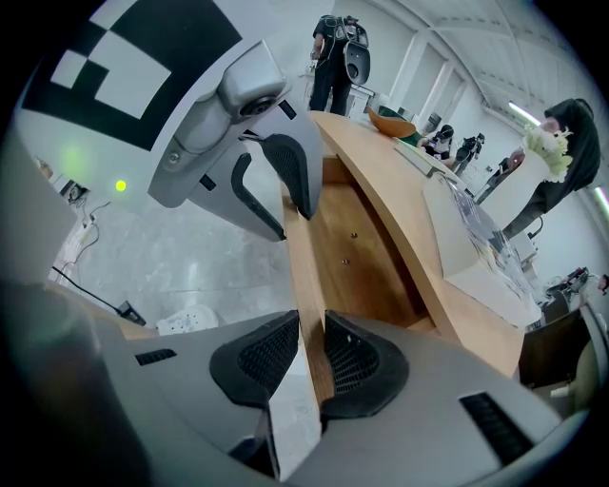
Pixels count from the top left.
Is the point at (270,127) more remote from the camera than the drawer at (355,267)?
No
